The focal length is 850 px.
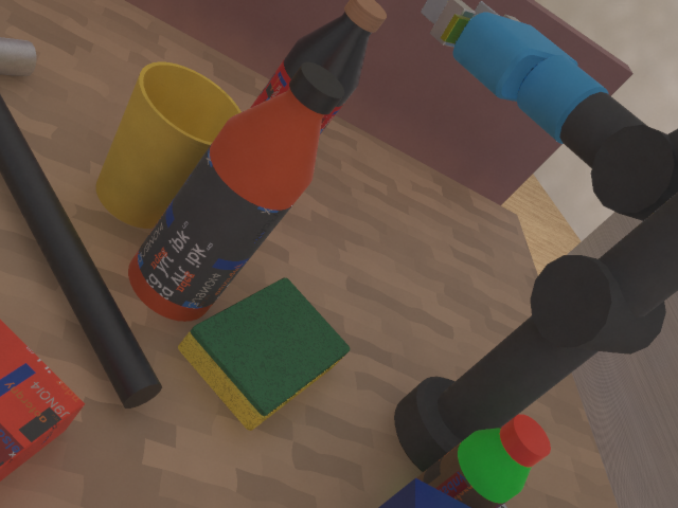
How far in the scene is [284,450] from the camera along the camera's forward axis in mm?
549

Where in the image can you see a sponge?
(263, 350)

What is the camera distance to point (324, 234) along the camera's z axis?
0.75 metres

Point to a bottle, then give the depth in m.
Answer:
[489, 464], 0.526 m

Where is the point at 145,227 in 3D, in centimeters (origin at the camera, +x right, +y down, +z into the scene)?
(-14.0, -2.0, 61.0)

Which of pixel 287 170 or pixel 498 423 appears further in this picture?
pixel 498 423

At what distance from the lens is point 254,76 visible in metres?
0.87

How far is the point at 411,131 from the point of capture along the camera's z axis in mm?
1001

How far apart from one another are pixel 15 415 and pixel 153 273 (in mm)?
154

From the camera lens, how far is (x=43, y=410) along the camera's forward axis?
1.404 feet

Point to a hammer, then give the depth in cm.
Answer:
[40,199], 53.3 cm

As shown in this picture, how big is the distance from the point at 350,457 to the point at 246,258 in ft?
0.51

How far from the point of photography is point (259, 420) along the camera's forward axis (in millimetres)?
533

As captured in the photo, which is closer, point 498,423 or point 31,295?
point 31,295

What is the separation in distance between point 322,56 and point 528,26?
0.540ft

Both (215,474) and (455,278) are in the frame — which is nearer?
(215,474)

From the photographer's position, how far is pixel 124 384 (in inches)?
19.03

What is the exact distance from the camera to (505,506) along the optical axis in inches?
25.16

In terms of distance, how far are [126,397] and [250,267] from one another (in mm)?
194

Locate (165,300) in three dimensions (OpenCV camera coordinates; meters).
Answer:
(-0.114, 0.030, 0.554)
